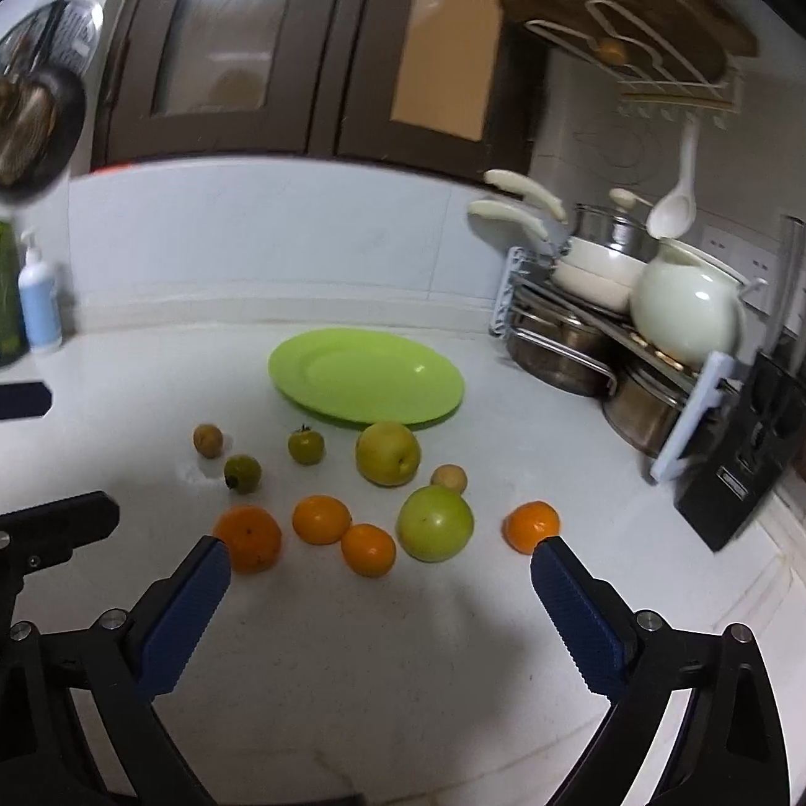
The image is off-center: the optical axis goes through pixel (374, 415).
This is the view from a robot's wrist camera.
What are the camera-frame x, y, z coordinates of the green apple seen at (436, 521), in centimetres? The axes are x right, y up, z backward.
[3.4, -5.9, -22.9]
